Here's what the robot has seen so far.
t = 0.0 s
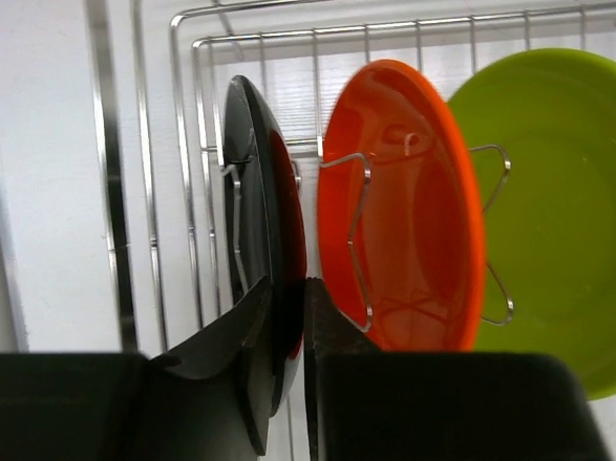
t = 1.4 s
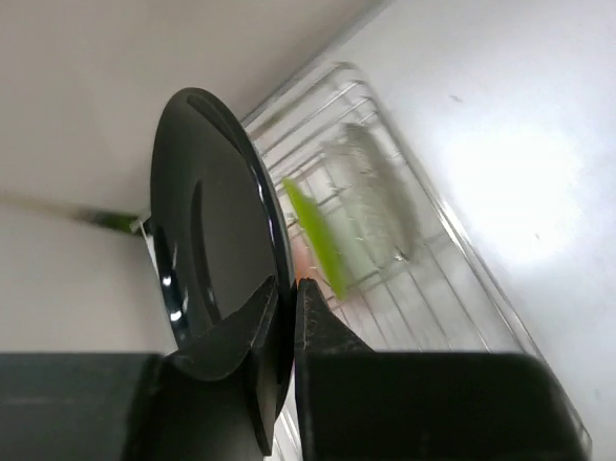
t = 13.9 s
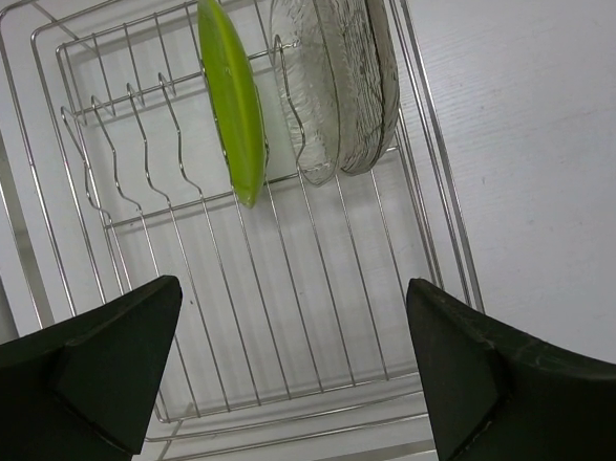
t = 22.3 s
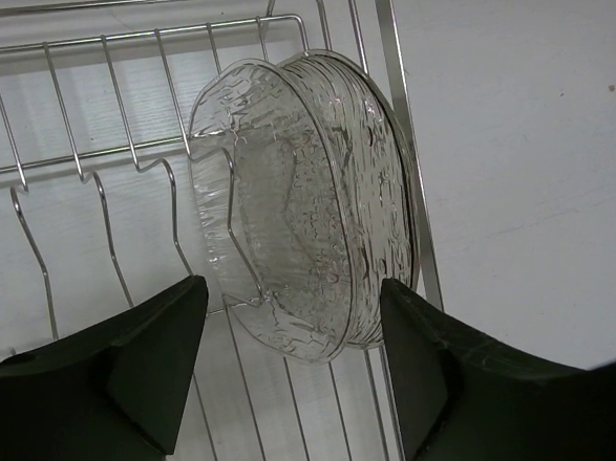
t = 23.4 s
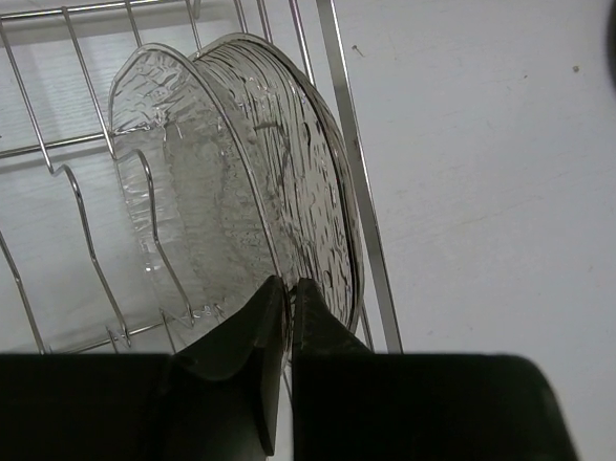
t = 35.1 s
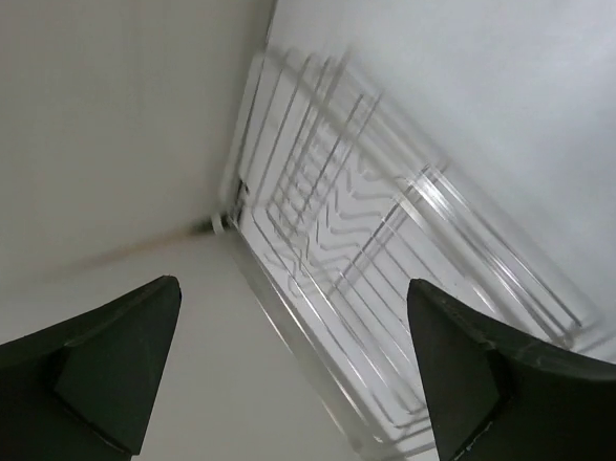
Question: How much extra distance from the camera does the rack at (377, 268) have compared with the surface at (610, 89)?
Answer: about 25.0 cm

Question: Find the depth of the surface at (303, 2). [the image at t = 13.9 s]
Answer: about 24.8 cm

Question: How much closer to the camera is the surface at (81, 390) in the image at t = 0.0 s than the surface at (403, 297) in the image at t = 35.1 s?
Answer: 49.0 cm

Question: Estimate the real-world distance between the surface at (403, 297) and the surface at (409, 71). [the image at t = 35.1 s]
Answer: about 26.7 cm

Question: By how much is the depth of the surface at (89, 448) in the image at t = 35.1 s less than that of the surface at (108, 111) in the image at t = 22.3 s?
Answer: 16.8 cm

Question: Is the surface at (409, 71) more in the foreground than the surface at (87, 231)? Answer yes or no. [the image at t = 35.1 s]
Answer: yes

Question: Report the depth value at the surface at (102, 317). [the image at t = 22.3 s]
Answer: about 26.5 cm

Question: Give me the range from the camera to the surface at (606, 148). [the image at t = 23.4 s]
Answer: about 37.4 cm

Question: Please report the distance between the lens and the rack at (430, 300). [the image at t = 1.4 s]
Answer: about 44.9 cm

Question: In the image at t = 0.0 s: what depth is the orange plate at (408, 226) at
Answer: about 16.8 cm

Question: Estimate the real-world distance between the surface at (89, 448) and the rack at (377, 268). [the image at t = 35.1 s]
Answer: about 47.4 cm

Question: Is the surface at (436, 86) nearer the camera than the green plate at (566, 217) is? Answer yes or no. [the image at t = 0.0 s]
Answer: no

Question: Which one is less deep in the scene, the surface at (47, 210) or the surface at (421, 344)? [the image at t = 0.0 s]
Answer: the surface at (421, 344)

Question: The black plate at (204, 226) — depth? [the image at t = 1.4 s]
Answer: about 20.9 cm

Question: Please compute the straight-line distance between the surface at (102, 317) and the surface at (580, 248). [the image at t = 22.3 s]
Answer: about 39.9 cm

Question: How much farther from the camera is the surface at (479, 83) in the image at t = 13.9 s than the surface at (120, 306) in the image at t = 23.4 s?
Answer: 10.7 cm

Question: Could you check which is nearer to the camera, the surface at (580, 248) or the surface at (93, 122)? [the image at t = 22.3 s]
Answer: the surface at (93, 122)

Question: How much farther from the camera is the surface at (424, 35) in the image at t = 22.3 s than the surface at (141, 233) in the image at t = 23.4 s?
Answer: 6.9 cm

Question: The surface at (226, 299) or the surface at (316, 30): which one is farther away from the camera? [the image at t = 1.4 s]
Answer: the surface at (316, 30)

